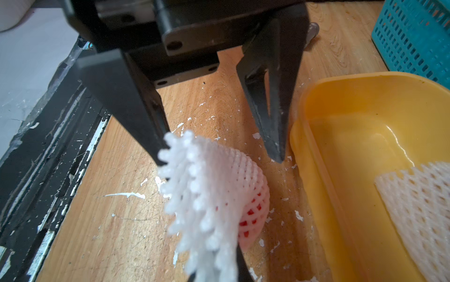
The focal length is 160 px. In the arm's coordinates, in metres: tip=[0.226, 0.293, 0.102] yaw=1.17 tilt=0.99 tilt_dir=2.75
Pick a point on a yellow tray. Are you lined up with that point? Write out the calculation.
Yellow tray: pixel (371, 127)
Going straight down, the gripper lands at: (221, 231)
Gap right in the image ≈ 0.207 m
Gap up in the image ≈ 0.118 m
Image right, in the arm's axes = (cos(yaw), sin(yaw)) = (cos(1.17), sin(1.17)) = (0.390, 0.921)
Image up, in the arm's axes = (-sin(yaw), cos(yaw)) = (-0.921, 0.390)
Move = gap right * image right + gap up * image up = 0.207 * (0.390, 0.921) + 0.118 * (-0.921, 0.390) = (-0.028, 0.237) m
Goal = tip + move = (0.226, 0.293) + (-0.028, 0.237) = (0.198, 0.530) m
Distance to move = sqrt((-0.028)^2 + 0.237^2) = 0.239 m
Lined up (within 0.02 m)? 0.239 >= 0.02, so no
